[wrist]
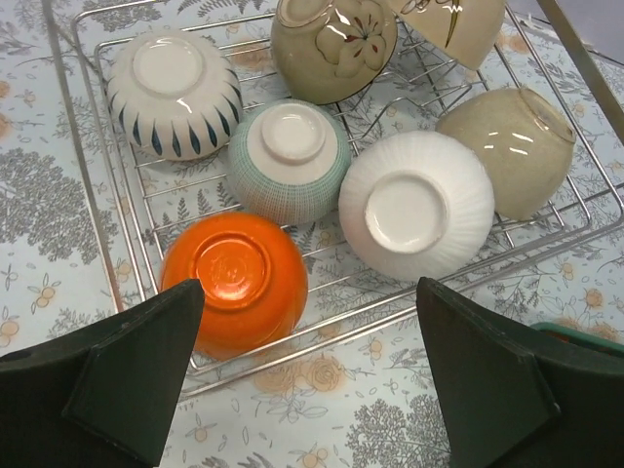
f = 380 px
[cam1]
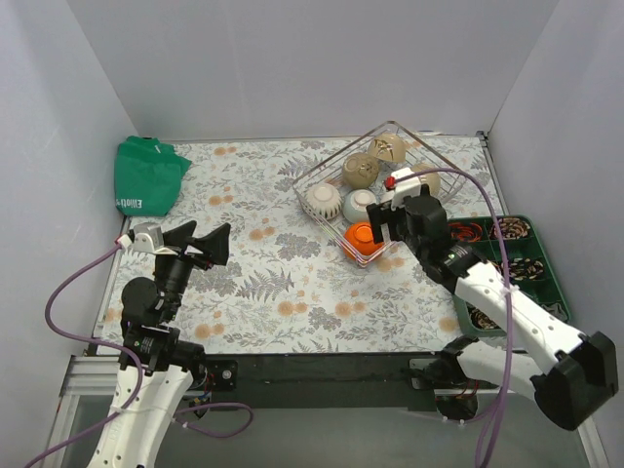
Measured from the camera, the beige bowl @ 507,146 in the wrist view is 279 mm away.
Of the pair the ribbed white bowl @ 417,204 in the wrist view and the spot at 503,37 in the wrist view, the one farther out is the spot at 503,37 in the wrist view.
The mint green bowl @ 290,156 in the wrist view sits 282 mm from the camera.
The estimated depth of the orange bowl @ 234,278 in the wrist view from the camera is 255 mm.
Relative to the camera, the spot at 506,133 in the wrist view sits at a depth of 280 mm.
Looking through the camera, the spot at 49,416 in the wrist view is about 64 mm away.
